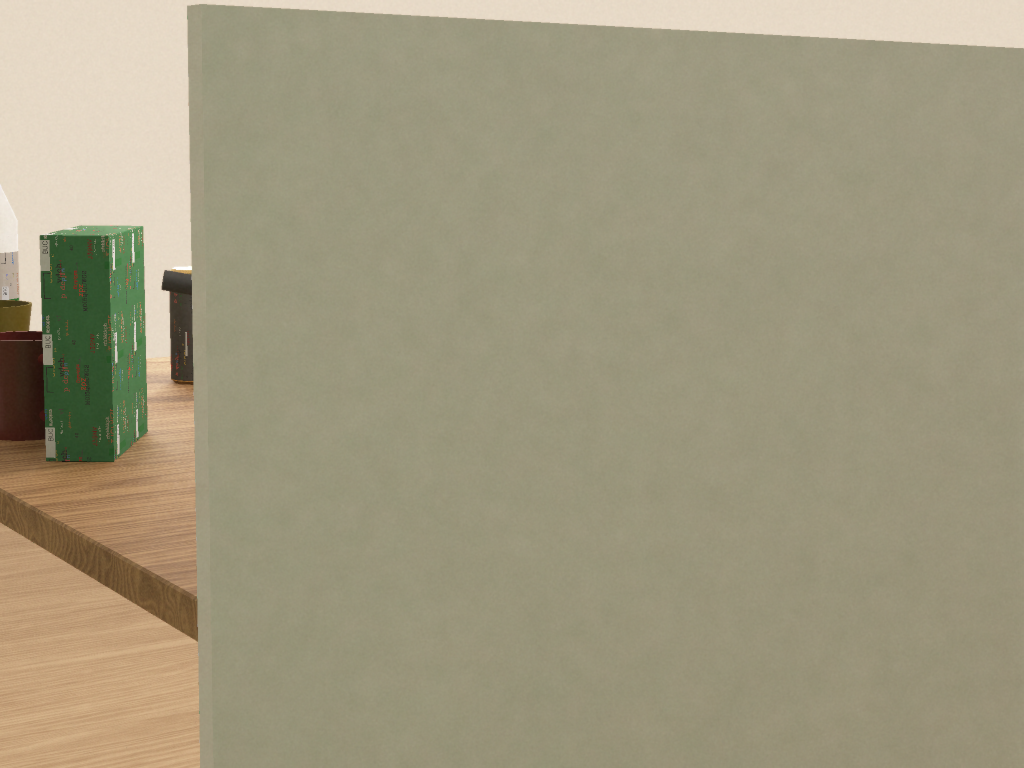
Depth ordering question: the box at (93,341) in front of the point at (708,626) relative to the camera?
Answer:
No.
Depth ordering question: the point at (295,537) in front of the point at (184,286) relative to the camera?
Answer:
Yes.
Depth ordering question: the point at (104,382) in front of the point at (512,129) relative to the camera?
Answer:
No.
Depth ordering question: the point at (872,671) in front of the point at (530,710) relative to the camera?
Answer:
No.
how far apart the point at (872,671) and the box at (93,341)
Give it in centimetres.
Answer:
73
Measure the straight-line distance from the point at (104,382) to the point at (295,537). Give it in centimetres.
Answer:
50
